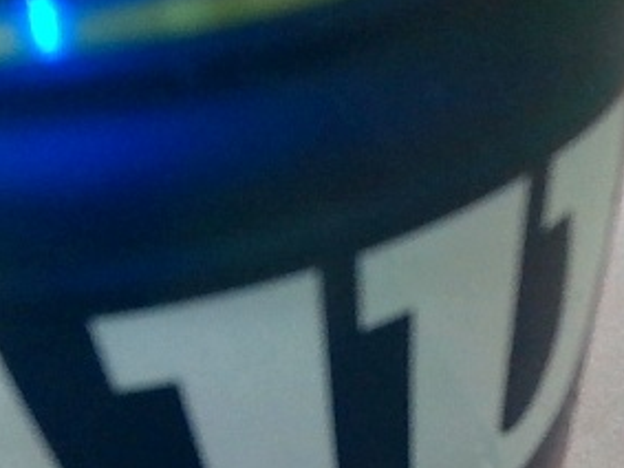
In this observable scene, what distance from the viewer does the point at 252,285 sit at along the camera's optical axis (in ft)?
0.175

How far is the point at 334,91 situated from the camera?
5.5cm

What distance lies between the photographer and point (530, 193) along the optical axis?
0.062 m

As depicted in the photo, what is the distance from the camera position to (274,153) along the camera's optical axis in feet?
0.176

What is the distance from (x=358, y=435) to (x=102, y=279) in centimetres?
2.0

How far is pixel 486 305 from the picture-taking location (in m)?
0.061

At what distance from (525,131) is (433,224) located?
1.0 cm

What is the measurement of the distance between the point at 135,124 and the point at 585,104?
0.116 feet

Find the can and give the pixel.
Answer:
(303, 347)

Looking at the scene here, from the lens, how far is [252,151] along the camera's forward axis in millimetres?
53

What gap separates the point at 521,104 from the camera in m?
0.060

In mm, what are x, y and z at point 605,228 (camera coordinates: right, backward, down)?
(89, -256, -2)

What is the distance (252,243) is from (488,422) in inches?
0.96

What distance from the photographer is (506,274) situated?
61mm

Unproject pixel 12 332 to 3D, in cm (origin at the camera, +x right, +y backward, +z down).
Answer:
(-1.8, -5.2, 0.6)
